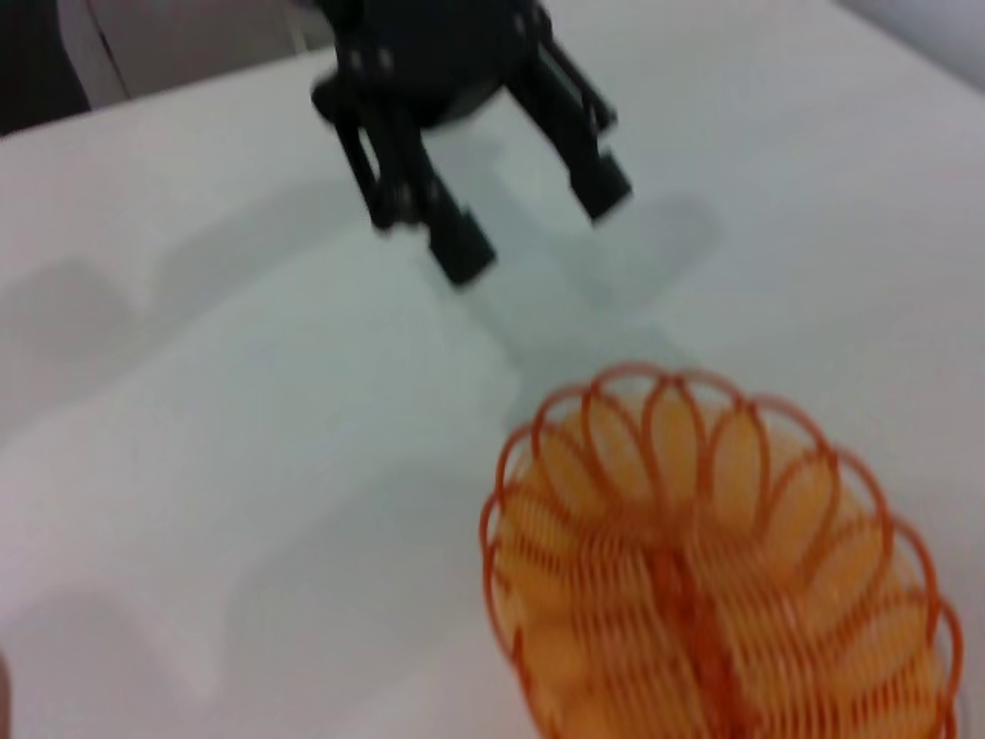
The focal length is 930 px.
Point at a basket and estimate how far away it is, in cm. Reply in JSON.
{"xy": [717, 570], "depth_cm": 34.3}
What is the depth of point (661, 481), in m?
0.368
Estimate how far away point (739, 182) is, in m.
0.560
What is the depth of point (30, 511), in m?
0.421
